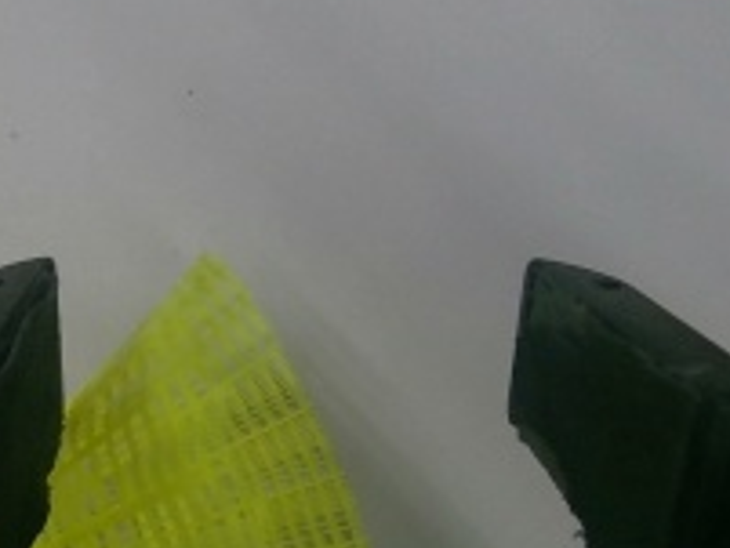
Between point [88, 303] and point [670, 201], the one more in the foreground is point [88, 303].
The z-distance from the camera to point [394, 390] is 14.9 centimetres.
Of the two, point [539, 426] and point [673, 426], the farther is point [539, 426].
